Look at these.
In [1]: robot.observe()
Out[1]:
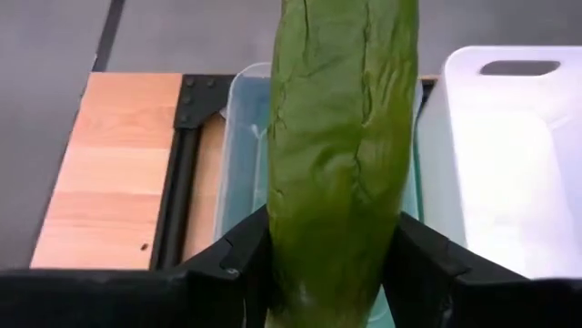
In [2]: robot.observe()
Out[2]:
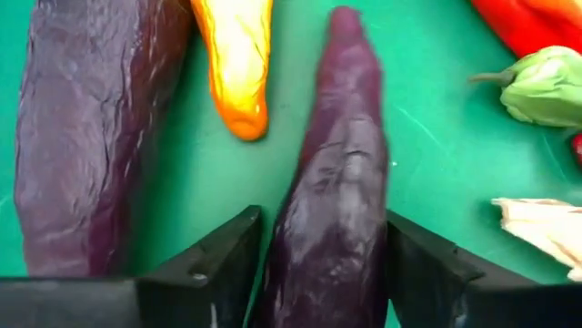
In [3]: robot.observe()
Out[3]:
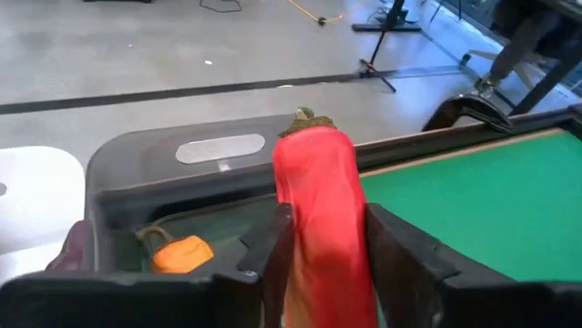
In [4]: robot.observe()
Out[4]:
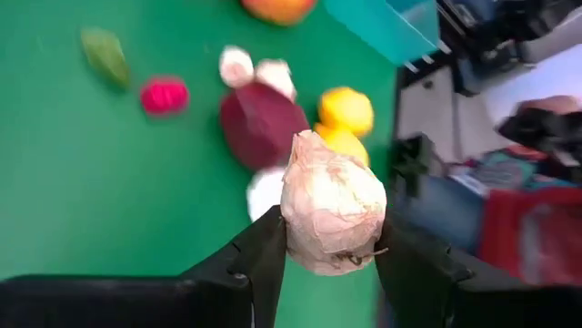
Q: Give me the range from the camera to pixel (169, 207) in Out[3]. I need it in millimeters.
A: 200 millimeters
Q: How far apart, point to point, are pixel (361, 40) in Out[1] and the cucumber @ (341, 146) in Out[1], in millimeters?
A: 26 millimeters
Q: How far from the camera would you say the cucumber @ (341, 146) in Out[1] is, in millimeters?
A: 72 millimeters
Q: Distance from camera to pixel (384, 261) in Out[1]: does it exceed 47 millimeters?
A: yes
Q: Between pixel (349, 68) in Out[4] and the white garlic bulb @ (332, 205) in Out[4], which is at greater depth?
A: pixel (349, 68) in Out[4]
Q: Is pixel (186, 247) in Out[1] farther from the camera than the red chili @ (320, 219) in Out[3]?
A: yes
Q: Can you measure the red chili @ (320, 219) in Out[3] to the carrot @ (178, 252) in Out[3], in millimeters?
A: 102 millimeters
